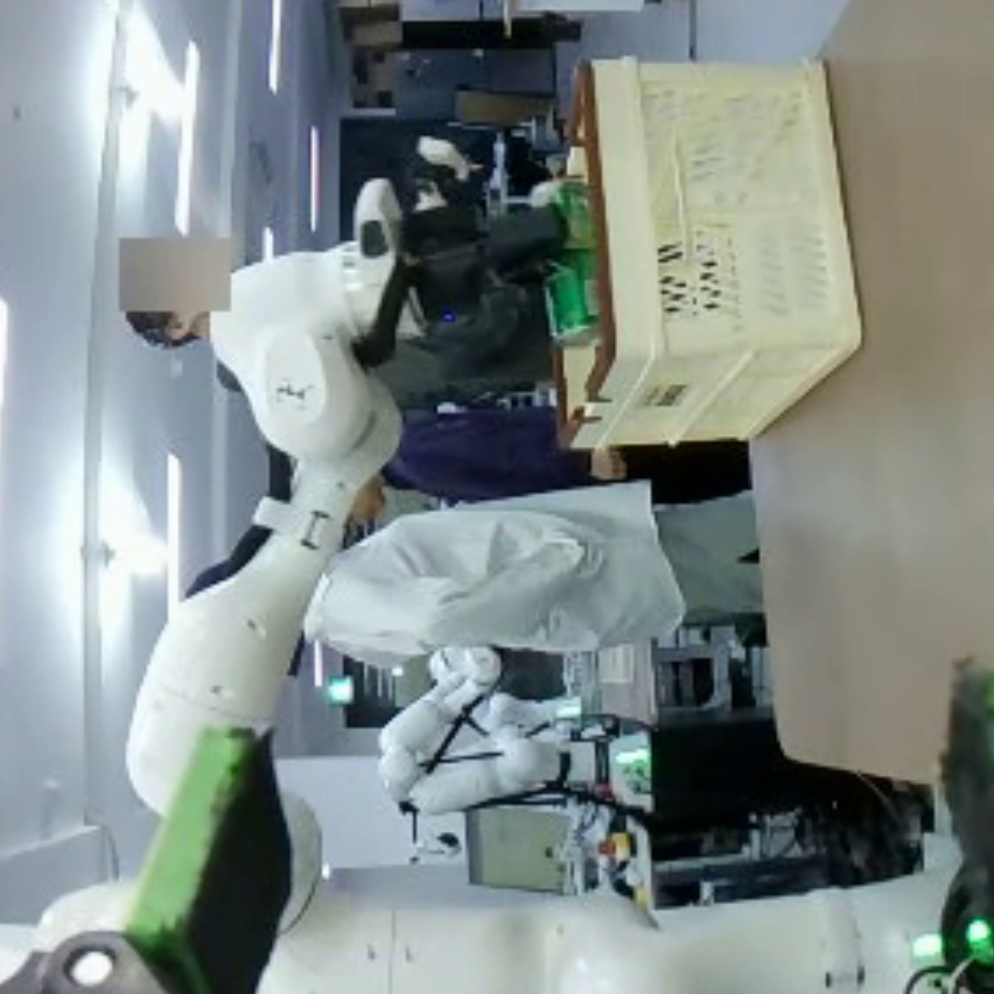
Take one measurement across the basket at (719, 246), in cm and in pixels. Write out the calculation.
True size ≈ 18.8 cm
Opposite edges: (614, 253), (852, 253)
Size in the image = 852 - 614 = 238 px
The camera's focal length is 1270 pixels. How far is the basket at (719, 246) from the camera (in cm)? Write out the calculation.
Distance from the camera = focal length × true size / size in the image = 1270 × 18.8 / 238 = 100.3 cm
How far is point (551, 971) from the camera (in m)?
0.980
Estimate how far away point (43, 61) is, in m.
3.784
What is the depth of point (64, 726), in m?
3.688
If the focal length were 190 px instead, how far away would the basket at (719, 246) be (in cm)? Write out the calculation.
Distance from the camera = focal length × true size / size in the image = 190 × 18.8 / 238 = 15.0 cm
